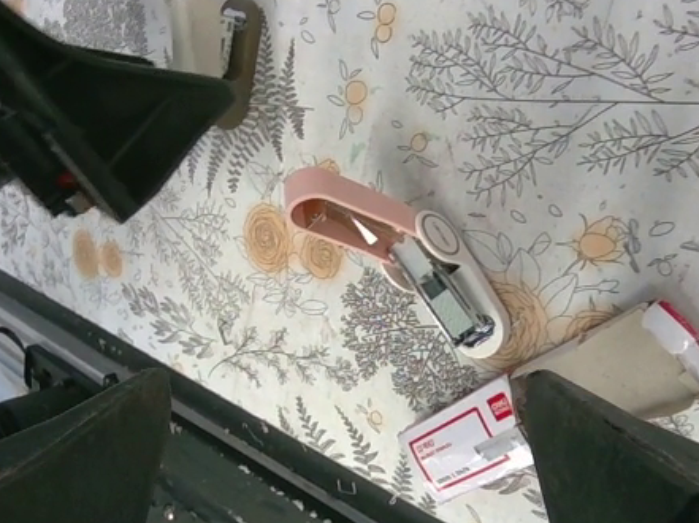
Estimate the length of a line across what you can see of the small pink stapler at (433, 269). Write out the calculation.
True size ≈ 10.7 cm
Endpoints: (299, 169), (508, 326)
Apparent size = √((508 - 299)² + (326 - 169)²) = 261 px
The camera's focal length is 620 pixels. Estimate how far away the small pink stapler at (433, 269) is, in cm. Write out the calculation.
Distance from the camera = focal length · true size / apparent size = 620 · 10.7 / 261 = 25.4 cm
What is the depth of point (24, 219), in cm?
55.1
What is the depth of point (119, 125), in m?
0.256
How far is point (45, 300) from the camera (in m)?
0.564
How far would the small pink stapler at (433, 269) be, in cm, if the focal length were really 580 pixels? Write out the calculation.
Distance from the camera = focal length · true size / apparent size = 580 · 10.7 / 261 = 23.8 cm
